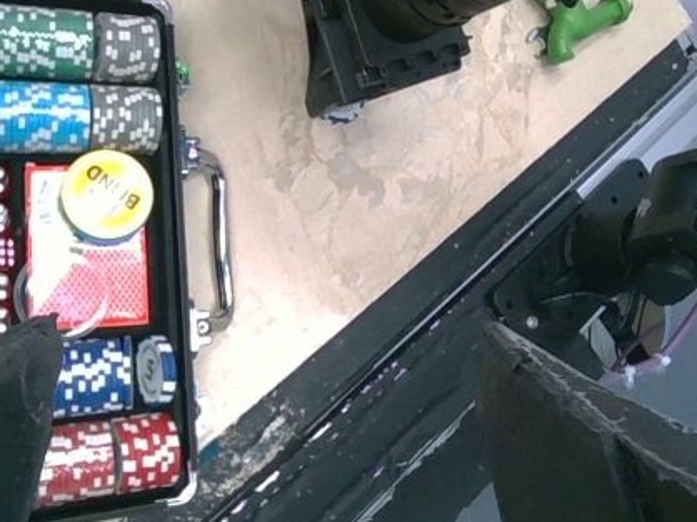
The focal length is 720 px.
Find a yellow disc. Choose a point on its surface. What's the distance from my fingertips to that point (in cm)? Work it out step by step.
Where the fingertips would meet: at (267, 334), depth ~ 14.8 cm
Yellow disc: at (105, 192), depth ~ 39.7 cm
Ahead = object depth - fingertip depth = 39.7 - 14.8 = 24.9 cm
Right of the fingertips ~ -10.3 cm
Down from the fingertips ~ -3.7 cm
Distance = sqrt(ahead**2 + right**2 + down**2) = sqrt(24.9**2 + (-10.3)**2 + (-3.7)**2) = 27.2 cm
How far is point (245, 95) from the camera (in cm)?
48.3
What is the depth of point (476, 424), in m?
0.504
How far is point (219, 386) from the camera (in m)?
0.446
